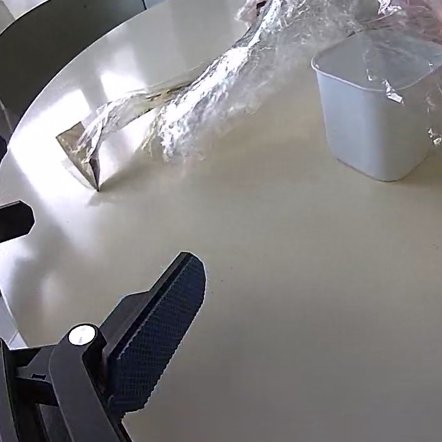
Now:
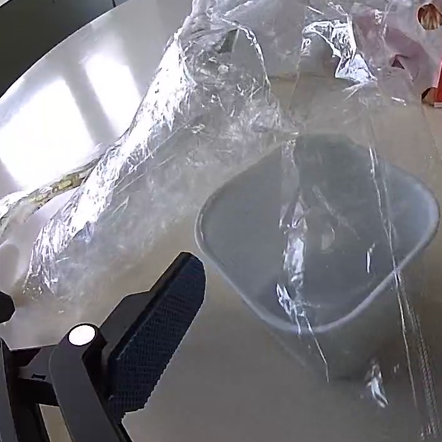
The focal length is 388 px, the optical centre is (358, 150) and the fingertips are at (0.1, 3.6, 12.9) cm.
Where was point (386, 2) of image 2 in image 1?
out of view
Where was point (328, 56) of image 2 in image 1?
[372, 5]
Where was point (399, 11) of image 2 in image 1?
out of view
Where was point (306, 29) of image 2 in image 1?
out of view
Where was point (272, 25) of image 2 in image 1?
out of view
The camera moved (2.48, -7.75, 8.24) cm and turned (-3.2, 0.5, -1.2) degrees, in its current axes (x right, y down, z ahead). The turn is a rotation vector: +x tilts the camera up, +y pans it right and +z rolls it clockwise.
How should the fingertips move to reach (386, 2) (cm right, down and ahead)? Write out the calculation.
In image 1: out of view, so can't triangulate
Depth by eye ≈ 21.1 cm
Right of the camera ≈ 1.6 cm
Down from the camera ≈ -8.5 cm
Offset = (right, down, depth) - fingertips = (1.6, -8.5, 21.1) - (0.1, 3.6, 12.9) = (1.5, -12.1, 8.2) cm
Would the fingertips close on that exact spot? no
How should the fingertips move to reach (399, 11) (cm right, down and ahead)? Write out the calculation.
In image 1: out of view, so can't triangulate
Depth by eye ≈ 20.2 cm
Right of the camera ≈ 2.3 cm
Down from the camera ≈ -7.6 cm
Offset = (right, down, depth) - fingertips = (2.3, -7.6, 20.2) - (0.1, 3.6, 12.9) = (2.2, -11.2, 7.3) cm
Would the fingertips close on that exact spot? no
